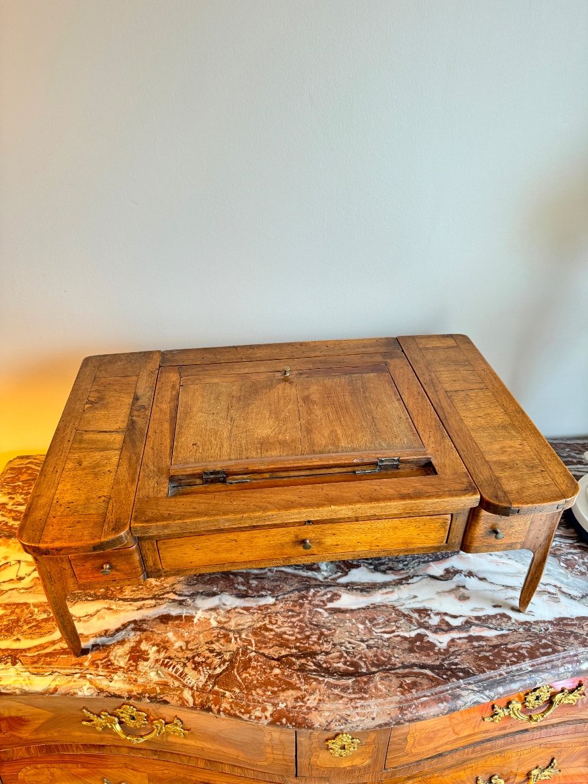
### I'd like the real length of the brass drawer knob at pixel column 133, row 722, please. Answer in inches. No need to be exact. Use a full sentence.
From one end to the other, the brass drawer knob at pixel column 133, row 722 is roughly 6 inches.

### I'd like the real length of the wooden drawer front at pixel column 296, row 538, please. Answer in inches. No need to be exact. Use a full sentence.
From one end to the other, the wooden drawer front at pixel column 296, row 538 is roughly 14 inches.

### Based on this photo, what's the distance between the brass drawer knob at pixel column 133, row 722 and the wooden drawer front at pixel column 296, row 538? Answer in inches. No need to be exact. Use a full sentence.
distance from the brass drawer knob at pixel column 133, row 722 to the wooden drawer front at pixel column 296, row 538 is roughly 13 inches

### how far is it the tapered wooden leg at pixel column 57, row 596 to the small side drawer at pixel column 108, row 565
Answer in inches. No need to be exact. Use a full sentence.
A straight line from the tapered wooden leg at pixel column 57, row 596 to the small side drawer at pixel column 108, row 565 would be 3 inches long.

